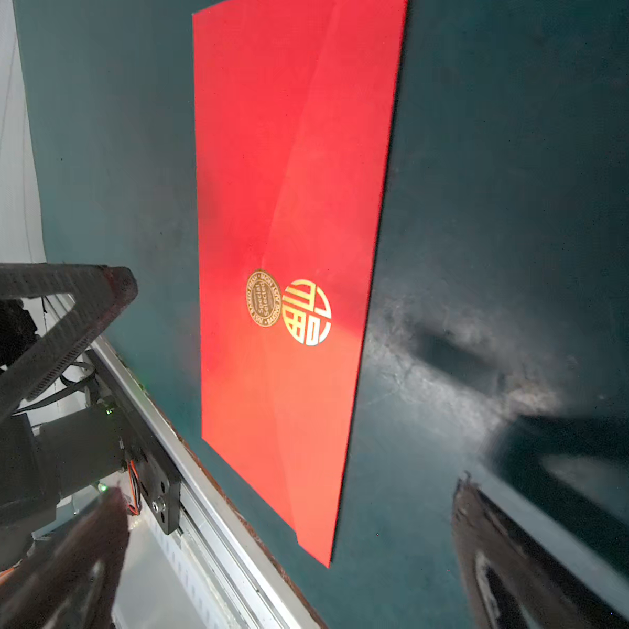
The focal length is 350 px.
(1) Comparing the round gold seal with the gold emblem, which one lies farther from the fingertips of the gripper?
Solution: round gold seal
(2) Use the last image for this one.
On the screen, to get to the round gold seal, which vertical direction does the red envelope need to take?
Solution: down
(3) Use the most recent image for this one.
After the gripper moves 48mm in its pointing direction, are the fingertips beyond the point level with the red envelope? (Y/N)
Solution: N
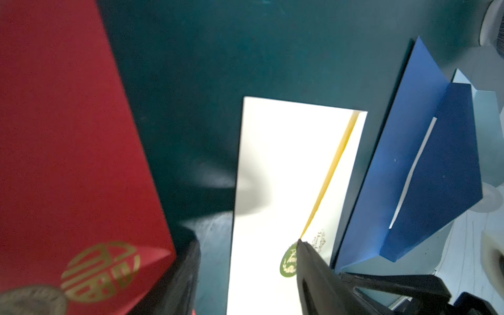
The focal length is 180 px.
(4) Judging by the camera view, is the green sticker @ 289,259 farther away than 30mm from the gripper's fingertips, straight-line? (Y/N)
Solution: Y
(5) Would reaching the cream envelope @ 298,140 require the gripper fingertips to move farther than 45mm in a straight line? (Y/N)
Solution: Y
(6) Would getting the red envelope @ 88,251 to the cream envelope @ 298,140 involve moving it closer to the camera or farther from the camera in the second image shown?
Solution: farther
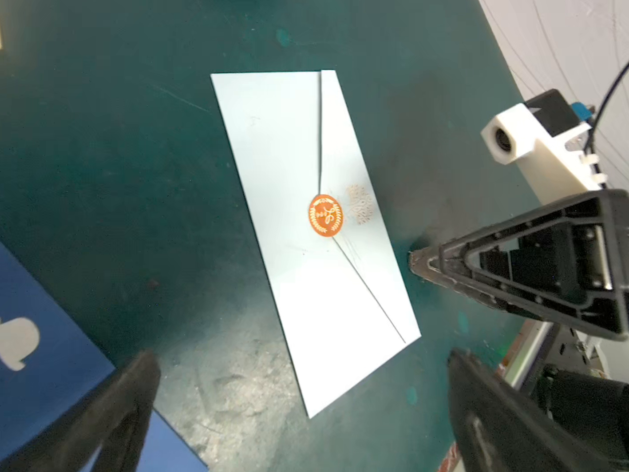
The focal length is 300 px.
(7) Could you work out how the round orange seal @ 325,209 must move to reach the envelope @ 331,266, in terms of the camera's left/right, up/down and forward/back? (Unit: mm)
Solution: right 4 / down 38 / back 8
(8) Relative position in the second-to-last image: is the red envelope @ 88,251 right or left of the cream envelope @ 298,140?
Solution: left
